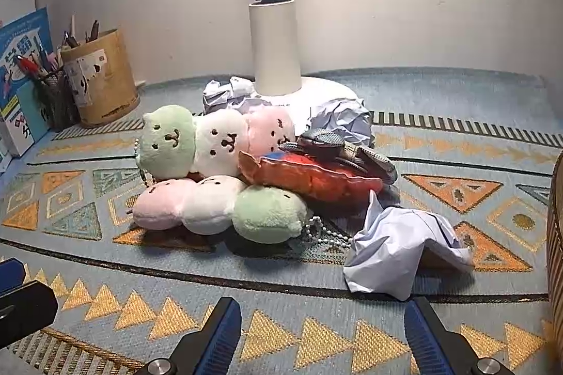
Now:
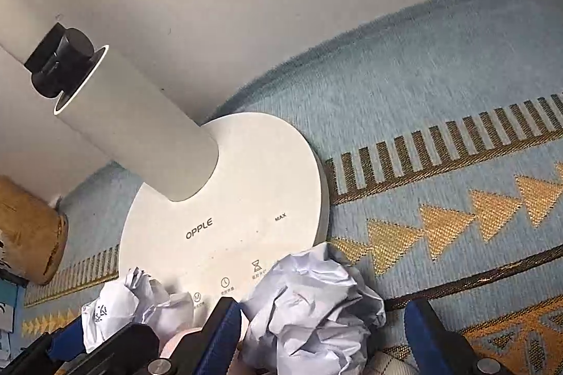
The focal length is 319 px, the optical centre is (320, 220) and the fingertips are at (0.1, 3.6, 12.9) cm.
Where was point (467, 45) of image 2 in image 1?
[454, 93]
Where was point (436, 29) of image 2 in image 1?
[438, 82]
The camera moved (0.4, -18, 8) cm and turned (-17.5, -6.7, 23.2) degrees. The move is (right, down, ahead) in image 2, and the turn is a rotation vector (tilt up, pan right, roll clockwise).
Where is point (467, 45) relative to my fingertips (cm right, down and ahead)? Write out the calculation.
Same point in image 1: (454, 93)
Lens distortion: too large to triangulate
Depth ≈ 17.1 cm
Right of the camera ≈ 9.7 cm
Down from the camera ≈ -11.6 cm
From the fingertips = (right, down, depth) − fingertips = (9.7, -11.6, 17.1) − (0.1, 3.6, 12.9) = (9.6, -15.2, 4.2) cm
Is that point where the fingertips would close? no
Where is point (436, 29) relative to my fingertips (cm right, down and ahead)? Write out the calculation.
Same point in image 1: (438, 82)
Lens distortion: too large to triangulate
Depth ≈ 17.5 cm
Right of the camera ≈ 7.7 cm
Down from the camera ≈ -12.8 cm
From the fingertips = (right, down, depth) − fingertips = (7.7, -12.8, 17.5) − (0.1, 3.6, 12.9) = (7.6, -16.4, 4.6) cm
Is that point where the fingertips would close? no
